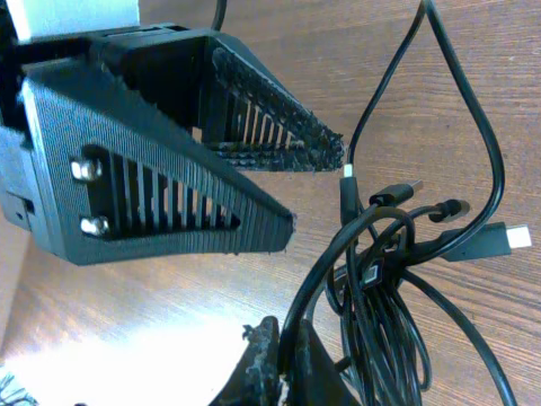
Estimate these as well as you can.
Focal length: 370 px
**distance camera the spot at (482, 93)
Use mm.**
Approximately 310 mm.

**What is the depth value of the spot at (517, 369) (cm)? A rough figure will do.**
It's 26 cm away.

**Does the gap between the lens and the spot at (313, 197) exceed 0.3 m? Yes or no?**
yes

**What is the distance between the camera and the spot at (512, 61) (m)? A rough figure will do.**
Maybe 0.30 m.

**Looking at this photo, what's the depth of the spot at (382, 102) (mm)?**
That's 368 mm.

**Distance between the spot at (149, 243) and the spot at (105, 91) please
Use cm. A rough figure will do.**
Roughly 5 cm.

